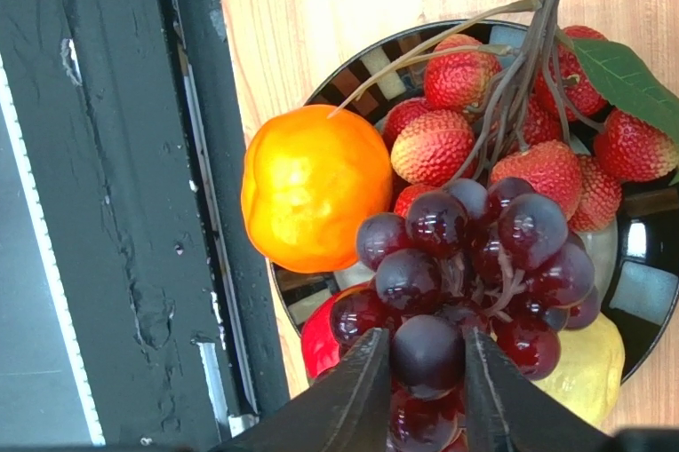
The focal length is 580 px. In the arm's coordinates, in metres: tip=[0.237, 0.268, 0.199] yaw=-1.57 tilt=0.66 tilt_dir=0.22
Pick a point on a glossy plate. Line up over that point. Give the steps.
Glossy plate: pixel (652, 280)
Going straight down, the gripper lands at: (423, 342)
Offset right in the picture ≈ 0.089 m
Offset up in the picture ≈ -0.019 m (as if seen from straight overhead; perspective puts the point's pixel above the landing spot)
Picture right, in the arm's axes = (cos(yaw), sin(yaw)) = (cos(-1.57), sin(-1.57)) = (0.001, -1.000)
Picture up, in the arm's axes = (-sin(yaw), cos(yaw)) = (1.000, 0.001)
Move = offset right × picture right + offset up × picture up = 0.089 × (0.001, -1.000) + (-0.019) × (1.000, 0.001) = (-0.019, -0.089) m
Goal = tip + move = (0.237, 0.268) + (-0.019, -0.089) = (0.218, 0.179) m
Length of the move = √((-0.019)² + (-0.089)²) = 0.091 m
Lined up already (within 0.02 m)? 0.091 ≥ 0.02, so no
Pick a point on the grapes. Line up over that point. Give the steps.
Grapes: pixel (465, 260)
Going straight down, the gripper lands at: (423, 342)
Offset right in the picture ≈ 0.008 m
Offset up in the picture ≈ 0.017 m
Picture right, in the arm's axes = (cos(yaw), sin(yaw)) = (cos(-1.57), sin(-1.57)) = (0.001, -1.000)
Picture up, in the arm's axes = (-sin(yaw), cos(yaw)) = (1.000, 0.001)
Move = offset right × picture right + offset up × picture up = 0.008 × (0.001, -1.000) + 0.017 × (1.000, 0.001) = (0.017, -0.008) m
Goal = tip + move = (0.237, 0.268) + (0.017, -0.008) = (0.254, 0.260) m
Length of the move = √(0.017² + (-0.008)²) = 0.019 m
Lined up already (within 0.02 m)? 0.019 < 0.02, so yes
